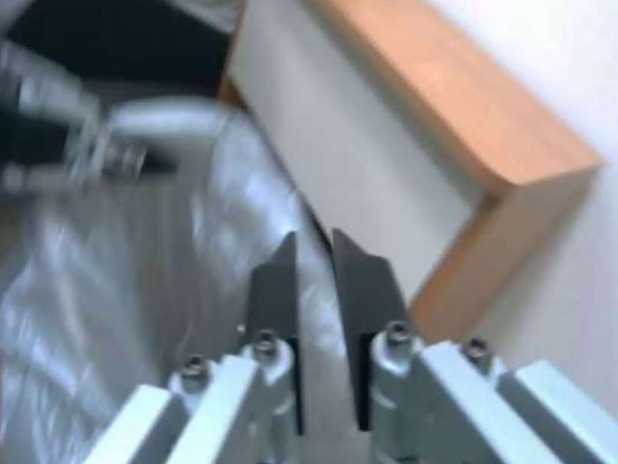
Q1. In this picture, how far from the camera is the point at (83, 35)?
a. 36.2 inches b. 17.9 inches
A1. b. 17.9 inches

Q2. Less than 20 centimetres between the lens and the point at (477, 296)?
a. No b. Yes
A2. a. No

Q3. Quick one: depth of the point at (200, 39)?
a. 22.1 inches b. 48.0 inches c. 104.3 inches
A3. a. 22.1 inches

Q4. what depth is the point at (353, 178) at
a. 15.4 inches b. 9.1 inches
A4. a. 15.4 inches

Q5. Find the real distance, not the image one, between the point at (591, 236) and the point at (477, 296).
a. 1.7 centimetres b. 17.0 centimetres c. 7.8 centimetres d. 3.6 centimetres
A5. b. 17.0 centimetres

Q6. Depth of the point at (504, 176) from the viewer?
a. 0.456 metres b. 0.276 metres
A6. b. 0.276 metres

